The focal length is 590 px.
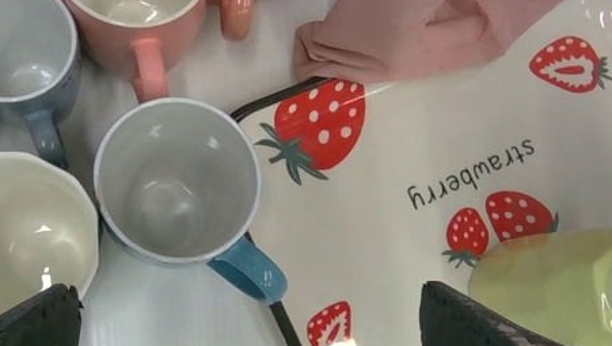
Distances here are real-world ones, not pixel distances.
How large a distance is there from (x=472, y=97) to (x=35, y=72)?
30.4 cm

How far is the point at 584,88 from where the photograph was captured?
47.2cm

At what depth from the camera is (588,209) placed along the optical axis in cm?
44.8

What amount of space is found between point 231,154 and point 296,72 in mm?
124

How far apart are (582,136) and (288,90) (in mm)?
230

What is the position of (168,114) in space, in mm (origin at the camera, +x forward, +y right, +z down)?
(297, -70, -29)

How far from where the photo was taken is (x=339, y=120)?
1.368 ft

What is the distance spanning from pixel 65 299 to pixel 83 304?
237mm

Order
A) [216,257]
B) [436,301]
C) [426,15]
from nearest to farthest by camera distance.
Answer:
[436,301], [216,257], [426,15]

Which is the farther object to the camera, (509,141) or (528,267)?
(509,141)

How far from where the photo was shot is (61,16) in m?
0.30

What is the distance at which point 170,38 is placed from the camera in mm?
317

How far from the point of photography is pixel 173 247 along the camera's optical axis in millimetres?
366

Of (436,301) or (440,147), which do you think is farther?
(440,147)

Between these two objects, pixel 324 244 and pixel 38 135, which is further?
pixel 324 244

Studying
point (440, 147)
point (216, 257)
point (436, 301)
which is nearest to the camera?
point (436, 301)

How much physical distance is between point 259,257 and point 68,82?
0.14 m

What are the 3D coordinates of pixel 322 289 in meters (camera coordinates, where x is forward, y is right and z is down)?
(0.385, 0.010, 0.077)

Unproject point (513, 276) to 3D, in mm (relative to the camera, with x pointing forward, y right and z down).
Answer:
(373, 128, 65)

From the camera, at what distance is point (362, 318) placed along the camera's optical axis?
0.39 meters

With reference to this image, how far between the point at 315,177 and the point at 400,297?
0.328 feet

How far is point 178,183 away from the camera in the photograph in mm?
376

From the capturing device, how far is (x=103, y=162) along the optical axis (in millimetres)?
273
